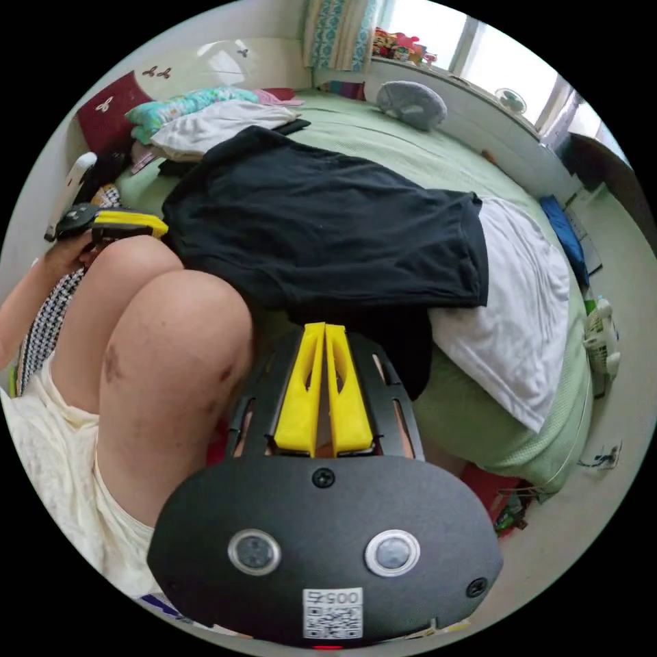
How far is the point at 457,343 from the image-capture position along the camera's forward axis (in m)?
0.205

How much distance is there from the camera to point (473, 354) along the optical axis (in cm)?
20.1

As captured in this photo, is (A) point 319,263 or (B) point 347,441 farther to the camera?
(A) point 319,263

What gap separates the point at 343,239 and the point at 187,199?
374mm

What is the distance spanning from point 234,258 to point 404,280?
0.241 m

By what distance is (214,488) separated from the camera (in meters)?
0.039

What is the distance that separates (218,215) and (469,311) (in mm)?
422

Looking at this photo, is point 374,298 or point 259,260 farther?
point 259,260

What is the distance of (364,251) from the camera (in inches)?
10.14

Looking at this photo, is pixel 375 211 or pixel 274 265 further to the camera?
pixel 375 211

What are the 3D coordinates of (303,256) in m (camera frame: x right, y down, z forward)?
(-0.038, -0.106, 0.251)

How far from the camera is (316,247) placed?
0.258 meters

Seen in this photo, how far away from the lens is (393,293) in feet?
0.679

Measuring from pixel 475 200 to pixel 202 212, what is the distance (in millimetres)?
531

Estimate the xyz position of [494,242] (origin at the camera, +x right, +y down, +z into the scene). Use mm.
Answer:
(250, -139, 210)

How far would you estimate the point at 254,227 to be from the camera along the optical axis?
264mm

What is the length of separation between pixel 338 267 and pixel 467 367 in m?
0.213

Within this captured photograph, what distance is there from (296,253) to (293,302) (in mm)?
76

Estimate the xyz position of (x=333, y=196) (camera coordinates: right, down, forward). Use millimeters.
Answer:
(4, -253, 305)

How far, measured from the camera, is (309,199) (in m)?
0.296

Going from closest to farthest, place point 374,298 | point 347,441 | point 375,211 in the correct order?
1. point 347,441
2. point 374,298
3. point 375,211

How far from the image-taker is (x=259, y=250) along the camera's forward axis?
25.4 cm

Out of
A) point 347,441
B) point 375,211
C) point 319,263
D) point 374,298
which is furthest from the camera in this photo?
point 375,211
